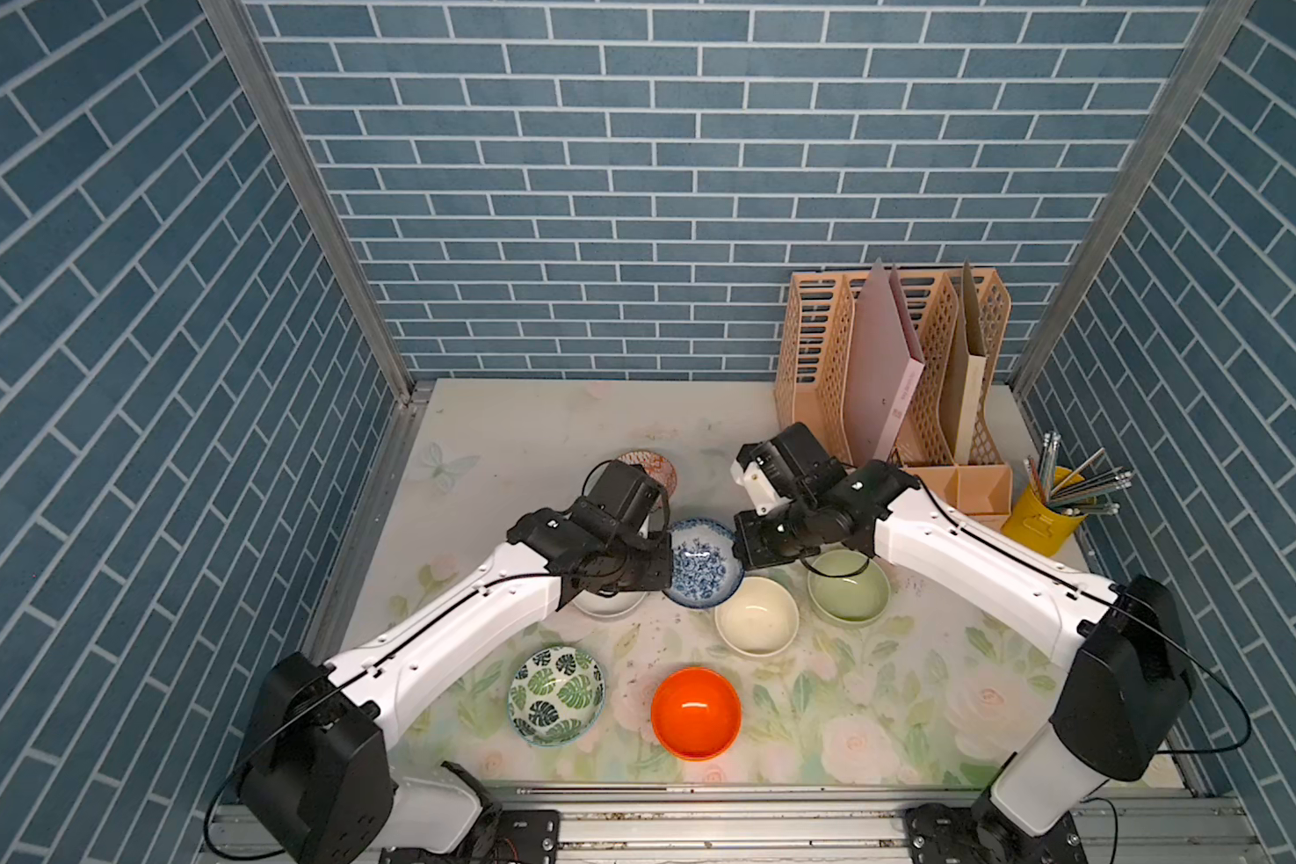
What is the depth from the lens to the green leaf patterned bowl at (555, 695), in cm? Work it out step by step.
Actual size: about 12.7 cm
Edges: (505, 695), (605, 695)
Size in the image = 605 - 505 = 100 px
Focal length: about 650 px
Distance from the camera = focal length * actual size / size in the image = 650 * 12.7 / 100 = 82.5 cm
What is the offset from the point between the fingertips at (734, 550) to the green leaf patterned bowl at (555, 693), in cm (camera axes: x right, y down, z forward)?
-23.5, 19.3, 2.5
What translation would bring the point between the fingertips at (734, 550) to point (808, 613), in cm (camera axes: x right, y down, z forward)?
11.6, 11.0, 10.5
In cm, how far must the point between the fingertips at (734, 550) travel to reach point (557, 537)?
31.3
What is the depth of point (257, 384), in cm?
85.1
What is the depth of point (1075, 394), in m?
1.112
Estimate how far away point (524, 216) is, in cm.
100.0
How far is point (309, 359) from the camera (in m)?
0.976
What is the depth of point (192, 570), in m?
0.737
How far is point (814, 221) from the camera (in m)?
1.003
